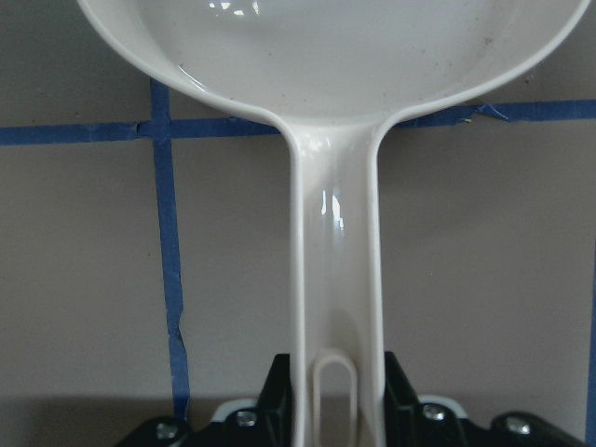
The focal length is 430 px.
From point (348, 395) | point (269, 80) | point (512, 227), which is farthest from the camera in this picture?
point (512, 227)

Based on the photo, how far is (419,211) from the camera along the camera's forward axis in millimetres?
235

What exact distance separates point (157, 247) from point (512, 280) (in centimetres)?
19.8

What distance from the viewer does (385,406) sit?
131 mm

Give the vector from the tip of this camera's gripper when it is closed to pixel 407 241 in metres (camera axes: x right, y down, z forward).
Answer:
(0.047, -0.049, 0.077)

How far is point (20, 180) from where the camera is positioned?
24.2 centimetres

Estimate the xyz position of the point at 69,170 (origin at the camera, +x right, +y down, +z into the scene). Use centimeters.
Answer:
(-12.8, -3.0, 24.1)

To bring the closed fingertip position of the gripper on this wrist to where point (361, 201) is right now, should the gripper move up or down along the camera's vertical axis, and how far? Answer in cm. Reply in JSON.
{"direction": "up", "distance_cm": 6.6}

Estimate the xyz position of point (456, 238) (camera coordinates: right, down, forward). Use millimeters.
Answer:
(86, 8, 236)

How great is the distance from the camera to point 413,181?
0.766 ft

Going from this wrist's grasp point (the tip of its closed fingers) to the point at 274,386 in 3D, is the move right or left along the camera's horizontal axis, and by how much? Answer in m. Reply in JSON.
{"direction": "left", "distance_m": 0.020}

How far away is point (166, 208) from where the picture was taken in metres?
0.241

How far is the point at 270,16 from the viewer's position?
0.211 m

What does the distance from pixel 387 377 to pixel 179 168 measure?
160 millimetres

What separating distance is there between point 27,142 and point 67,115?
2.8cm

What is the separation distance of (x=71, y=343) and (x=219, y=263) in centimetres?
10.1

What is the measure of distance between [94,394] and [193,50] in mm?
204

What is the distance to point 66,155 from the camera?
0.240 m

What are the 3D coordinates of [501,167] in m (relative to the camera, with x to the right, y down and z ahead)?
(0.108, -0.031, 0.231)

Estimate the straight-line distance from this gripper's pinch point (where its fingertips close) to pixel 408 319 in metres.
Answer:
0.096

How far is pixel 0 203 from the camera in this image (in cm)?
24.4

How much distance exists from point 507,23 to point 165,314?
9.14 inches

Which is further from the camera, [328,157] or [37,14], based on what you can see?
[37,14]

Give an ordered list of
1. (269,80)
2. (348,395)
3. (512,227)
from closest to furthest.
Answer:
(348,395), (269,80), (512,227)

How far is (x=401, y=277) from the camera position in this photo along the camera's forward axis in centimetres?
24.0

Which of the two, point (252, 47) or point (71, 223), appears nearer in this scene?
point (252, 47)

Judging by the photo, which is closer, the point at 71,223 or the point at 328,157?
the point at 328,157
